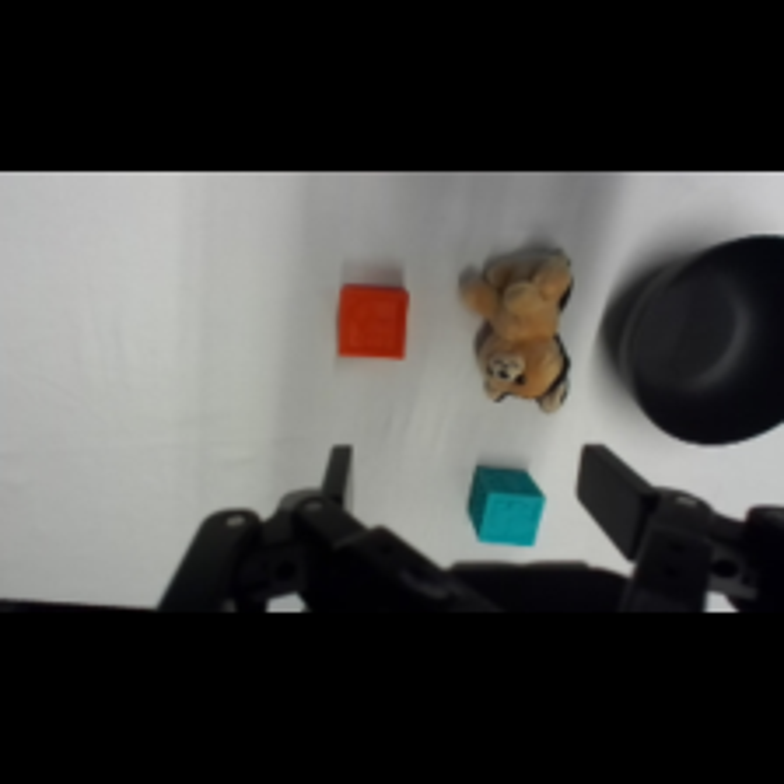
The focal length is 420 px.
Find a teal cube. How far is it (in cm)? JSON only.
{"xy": [505, 509], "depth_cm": 40.1}
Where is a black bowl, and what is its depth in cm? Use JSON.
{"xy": [705, 341], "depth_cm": 40.5}
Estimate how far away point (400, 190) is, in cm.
35.9
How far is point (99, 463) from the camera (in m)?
0.43
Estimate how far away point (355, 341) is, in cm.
34.7
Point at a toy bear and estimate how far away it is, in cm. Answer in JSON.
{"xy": [523, 355], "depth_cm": 34.9}
